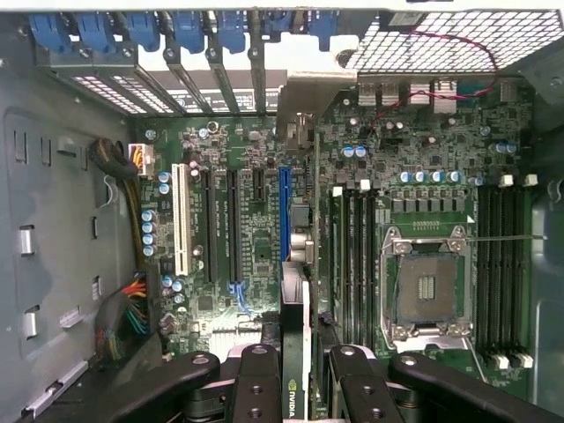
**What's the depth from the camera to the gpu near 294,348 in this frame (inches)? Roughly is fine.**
5 inches

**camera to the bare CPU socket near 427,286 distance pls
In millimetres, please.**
289 millimetres

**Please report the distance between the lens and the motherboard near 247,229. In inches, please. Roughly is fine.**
11 inches

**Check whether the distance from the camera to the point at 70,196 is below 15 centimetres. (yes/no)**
no

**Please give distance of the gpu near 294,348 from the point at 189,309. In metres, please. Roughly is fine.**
0.18 metres

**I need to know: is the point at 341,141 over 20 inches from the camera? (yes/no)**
no

